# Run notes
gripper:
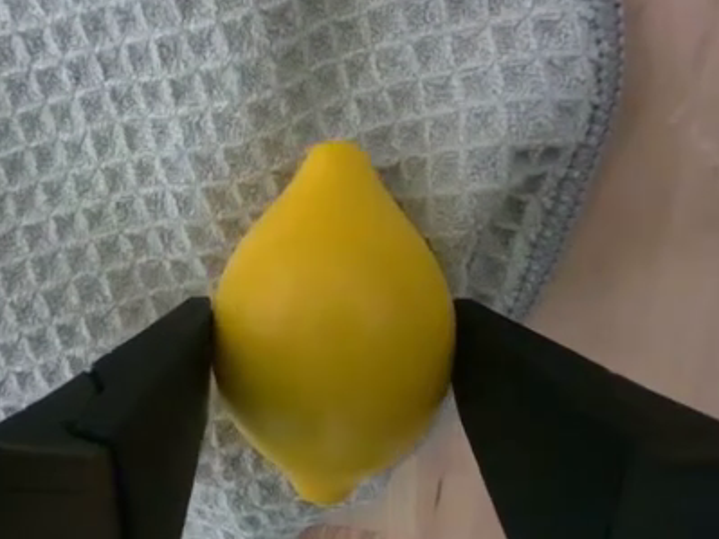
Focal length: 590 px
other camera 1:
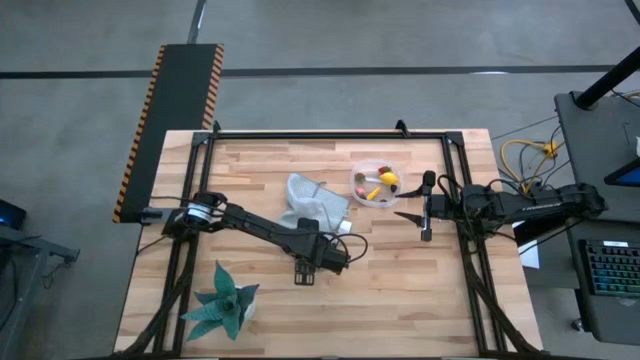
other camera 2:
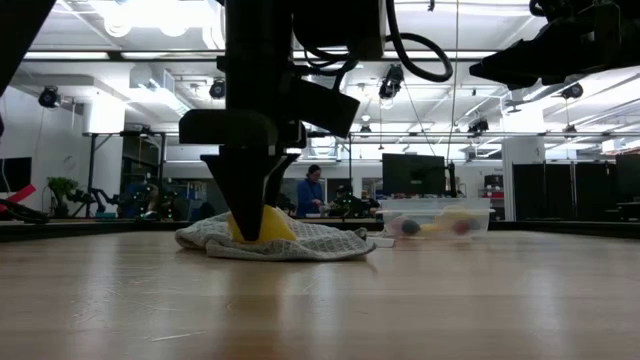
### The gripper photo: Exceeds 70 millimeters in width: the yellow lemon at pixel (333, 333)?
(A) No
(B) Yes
A

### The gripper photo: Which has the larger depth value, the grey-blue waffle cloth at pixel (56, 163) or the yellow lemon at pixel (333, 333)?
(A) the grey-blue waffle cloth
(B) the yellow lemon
A

